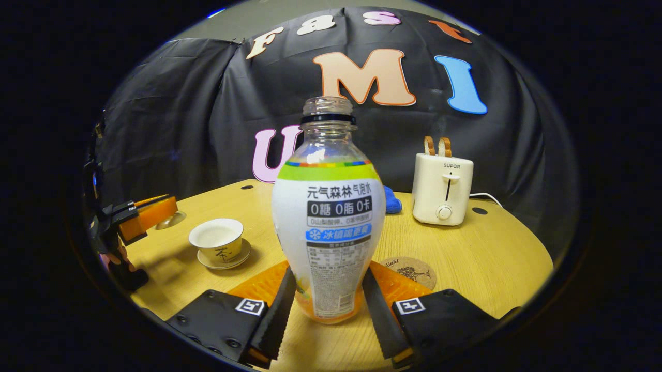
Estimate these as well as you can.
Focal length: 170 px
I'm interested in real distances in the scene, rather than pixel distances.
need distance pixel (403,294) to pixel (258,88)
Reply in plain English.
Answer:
Somewhere around 1.120 meters.
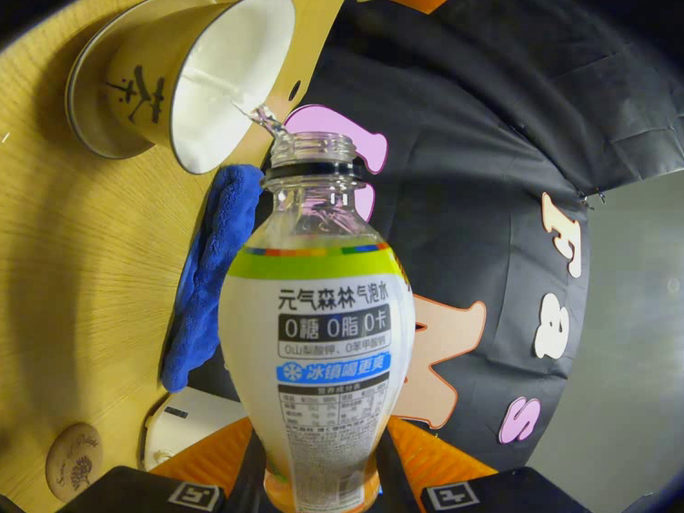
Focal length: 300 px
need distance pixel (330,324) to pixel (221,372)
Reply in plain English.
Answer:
Somewhere around 0.576 meters.
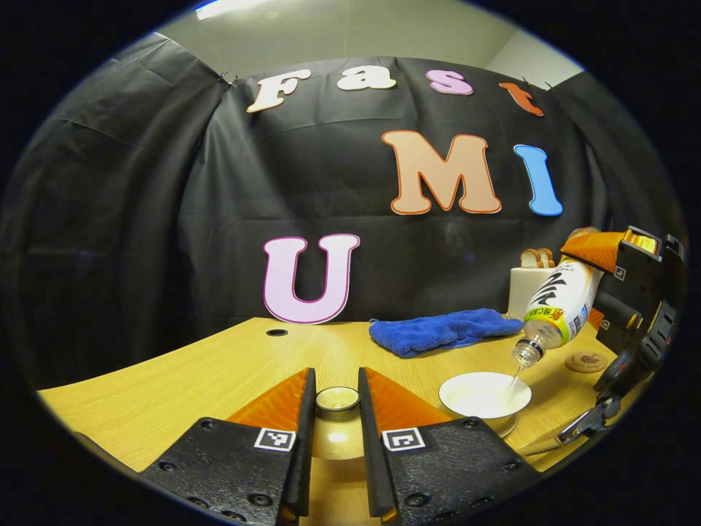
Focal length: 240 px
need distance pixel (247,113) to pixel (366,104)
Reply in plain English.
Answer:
Somewhere around 0.462 meters.
